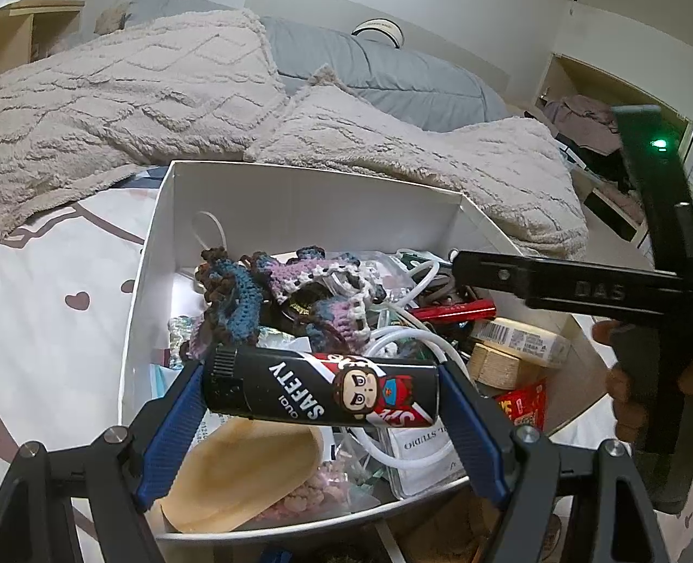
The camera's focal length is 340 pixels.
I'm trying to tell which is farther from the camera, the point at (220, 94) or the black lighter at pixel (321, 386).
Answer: The point at (220, 94).
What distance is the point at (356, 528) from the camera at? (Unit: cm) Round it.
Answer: Approximately 16 cm.
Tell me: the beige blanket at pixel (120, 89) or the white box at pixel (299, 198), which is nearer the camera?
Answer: The white box.
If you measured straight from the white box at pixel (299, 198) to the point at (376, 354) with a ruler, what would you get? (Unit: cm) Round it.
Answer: Approximately 17 cm.
